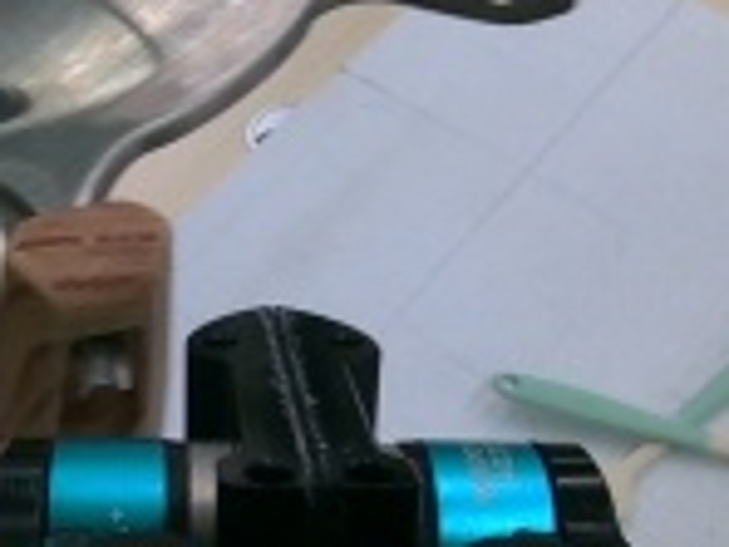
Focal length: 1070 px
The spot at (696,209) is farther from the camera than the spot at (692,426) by 9 centimetres.
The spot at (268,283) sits 58 centimetres from the camera.
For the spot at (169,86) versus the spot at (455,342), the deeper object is the spot at (455,342).
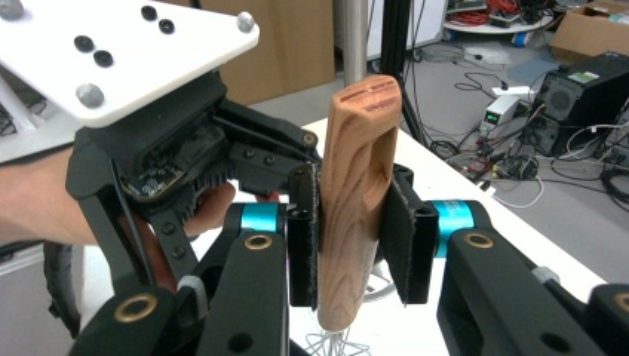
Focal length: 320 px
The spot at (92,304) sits 40 centimetres from the camera.
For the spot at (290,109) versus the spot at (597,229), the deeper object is the spot at (290,109).
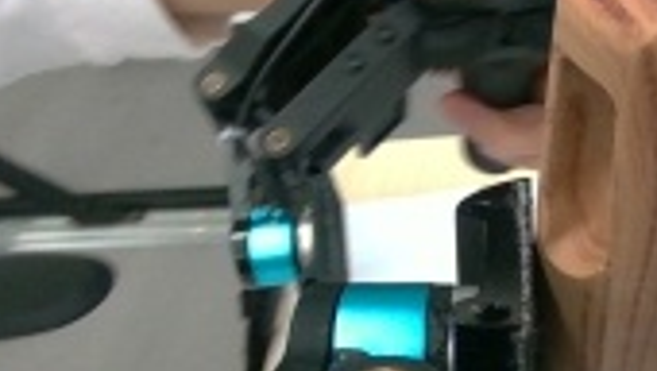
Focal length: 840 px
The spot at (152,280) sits 157 centimetres from the camera.
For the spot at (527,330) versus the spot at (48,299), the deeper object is the spot at (48,299).
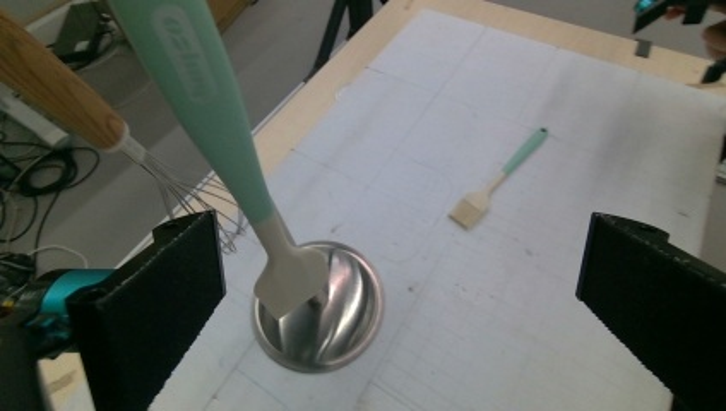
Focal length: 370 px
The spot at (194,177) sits 132 centimetres from the camera.
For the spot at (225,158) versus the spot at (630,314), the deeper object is the spot at (225,158).
